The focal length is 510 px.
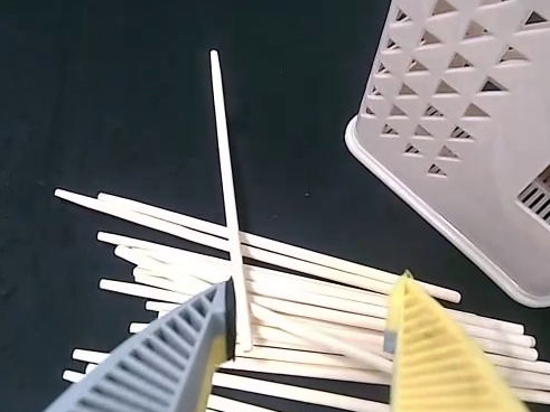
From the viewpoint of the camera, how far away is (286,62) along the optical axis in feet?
1.06

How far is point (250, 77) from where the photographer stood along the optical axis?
0.32 meters

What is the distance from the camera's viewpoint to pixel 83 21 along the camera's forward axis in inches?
12.75

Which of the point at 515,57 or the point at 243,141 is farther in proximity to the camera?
the point at 243,141

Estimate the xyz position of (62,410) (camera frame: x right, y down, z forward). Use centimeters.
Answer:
(-3.5, 3.4, 8.4)

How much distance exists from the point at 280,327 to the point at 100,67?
0.19 meters

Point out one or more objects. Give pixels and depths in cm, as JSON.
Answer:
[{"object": "chopsticks", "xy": [188, 227], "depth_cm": 26.4}]

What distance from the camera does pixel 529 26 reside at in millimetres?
171

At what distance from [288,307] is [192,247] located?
58mm

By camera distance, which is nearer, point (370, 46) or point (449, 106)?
point (449, 106)

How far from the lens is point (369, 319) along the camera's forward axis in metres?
0.25

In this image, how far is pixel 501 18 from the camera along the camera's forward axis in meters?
0.18

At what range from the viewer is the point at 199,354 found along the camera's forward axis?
4.02 inches

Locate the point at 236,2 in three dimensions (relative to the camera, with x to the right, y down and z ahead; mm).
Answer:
(-26, -136, 342)

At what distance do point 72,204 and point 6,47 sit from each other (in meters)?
0.12

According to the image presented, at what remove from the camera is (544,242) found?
22.6 centimetres

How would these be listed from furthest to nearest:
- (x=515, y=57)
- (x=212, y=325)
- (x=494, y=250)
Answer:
1. (x=494, y=250)
2. (x=515, y=57)
3. (x=212, y=325)

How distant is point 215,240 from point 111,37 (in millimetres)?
156
